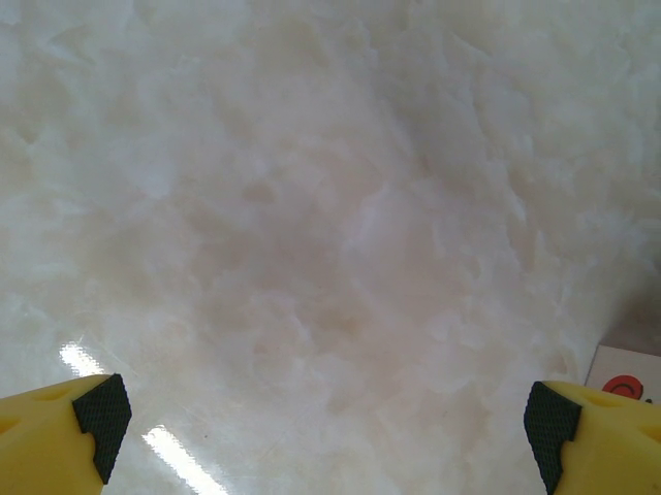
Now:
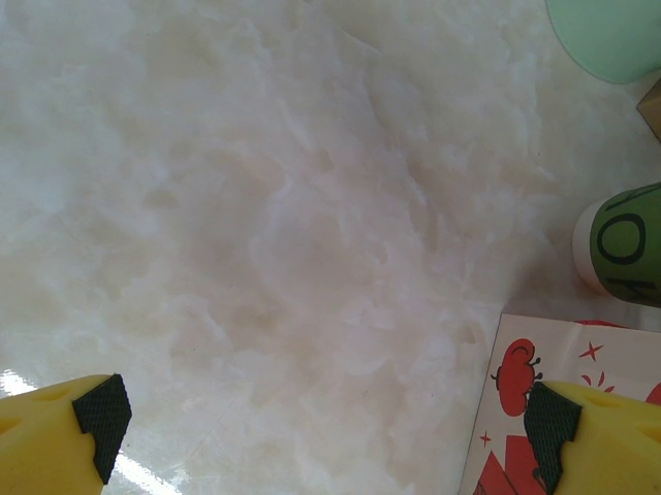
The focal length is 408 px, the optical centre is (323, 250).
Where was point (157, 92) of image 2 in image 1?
[264, 86]
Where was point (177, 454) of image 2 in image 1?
[251, 451]
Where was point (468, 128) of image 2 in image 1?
[577, 142]
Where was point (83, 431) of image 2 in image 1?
on the gripper
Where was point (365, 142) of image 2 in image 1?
[466, 150]
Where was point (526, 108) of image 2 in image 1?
[643, 124]
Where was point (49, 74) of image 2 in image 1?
[166, 65]
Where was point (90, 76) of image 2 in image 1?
[203, 68]
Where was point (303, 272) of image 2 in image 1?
[392, 280]
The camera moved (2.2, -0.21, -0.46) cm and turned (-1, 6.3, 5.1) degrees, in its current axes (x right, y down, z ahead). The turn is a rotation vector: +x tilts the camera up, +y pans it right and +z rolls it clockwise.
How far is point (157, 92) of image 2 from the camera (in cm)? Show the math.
Match in image 1: (264, 86)
Lens distortion: small
Corrected for the turn = (264, 86) rotated by (1, -6.3, -5.1) degrees = (201, 82)
Disparity in x = 201 - 157 = 44 px
Pixels from centre = 201 - 323 = -122 px
Depth = (focal length * move right - pixels from centre * move ahead) / disparity = (408 * 2.2 - (-122) * (-0.46)) / 44 = (897.6 - 56.12) / 44 = 841.48 / 44 = 19.1 cm
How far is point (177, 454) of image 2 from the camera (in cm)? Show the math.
Match in image 1: (251, 451)
Lens distortion: small
Corrected for the turn = (251, 451) rotated by (1, -6.3, -5.1) degrees = (223, 454)
Disparity in x = 223 - 177 = 46 px
Pixels from centre = 223 - 323 = -100 px
Depth = (focal length * move right - pixels from centre * move ahead) / disparity = (408 * 2.2 - (-100) * (-0.46)) / 46 = (897.6 - 46) / 46 = 851.6 / 46 = 18.5 cm
